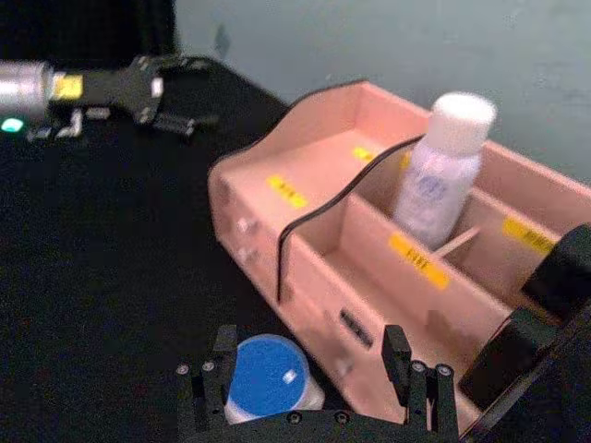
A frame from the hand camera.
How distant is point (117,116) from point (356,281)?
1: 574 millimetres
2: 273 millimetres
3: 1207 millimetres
2
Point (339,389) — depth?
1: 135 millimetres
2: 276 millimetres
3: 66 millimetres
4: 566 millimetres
2
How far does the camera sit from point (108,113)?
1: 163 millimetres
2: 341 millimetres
2
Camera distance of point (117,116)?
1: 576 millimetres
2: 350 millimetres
2
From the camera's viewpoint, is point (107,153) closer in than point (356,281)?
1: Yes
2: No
2
